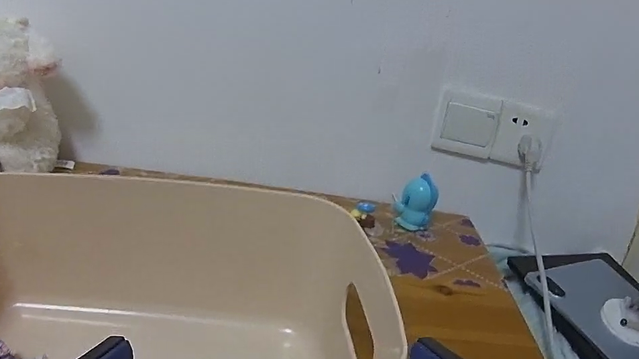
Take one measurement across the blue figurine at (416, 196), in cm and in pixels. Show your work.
Real size ≈ 7.1 cm
Edges: (404, 228), (425, 173)
Size in the image = sqrt((425 - 404)^2 + (228 - 173)^2) = 59 px
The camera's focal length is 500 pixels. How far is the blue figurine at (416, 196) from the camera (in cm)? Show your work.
Distance = focal length * real size / size in the image = 500 * 7.1 / 59 = 60.2 cm
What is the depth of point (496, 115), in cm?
60.8
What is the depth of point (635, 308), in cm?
52.7
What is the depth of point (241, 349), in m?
0.364
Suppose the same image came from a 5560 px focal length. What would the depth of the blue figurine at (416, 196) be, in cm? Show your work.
Distance = focal length * real size / size in the image = 5560 * 7.1 / 59 = 669.1 cm
